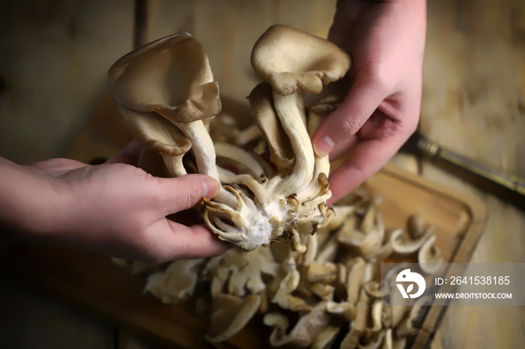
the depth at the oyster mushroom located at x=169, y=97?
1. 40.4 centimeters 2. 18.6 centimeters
1

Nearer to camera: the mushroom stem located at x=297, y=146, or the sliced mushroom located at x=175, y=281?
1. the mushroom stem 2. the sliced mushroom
1

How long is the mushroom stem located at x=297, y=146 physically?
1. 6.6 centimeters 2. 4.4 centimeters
1

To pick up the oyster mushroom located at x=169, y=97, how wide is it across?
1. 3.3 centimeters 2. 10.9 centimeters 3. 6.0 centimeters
3

